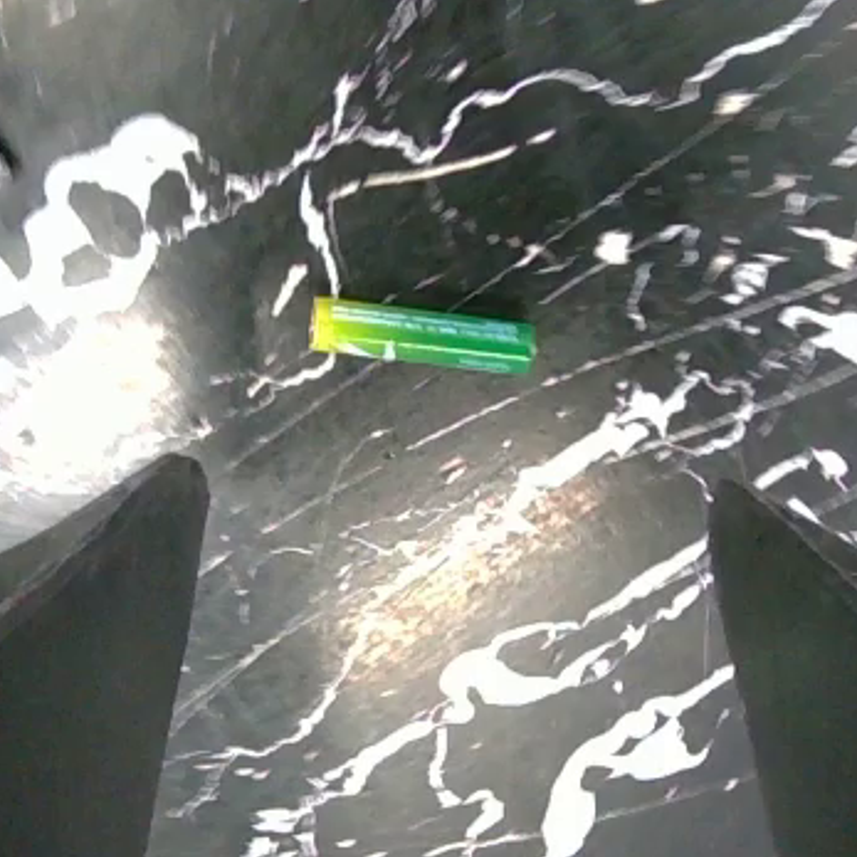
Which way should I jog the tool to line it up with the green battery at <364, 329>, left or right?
Left.
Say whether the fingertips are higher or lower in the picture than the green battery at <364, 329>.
Lower.
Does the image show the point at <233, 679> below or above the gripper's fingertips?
Below.
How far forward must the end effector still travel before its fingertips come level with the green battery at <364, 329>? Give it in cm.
4.6 cm.
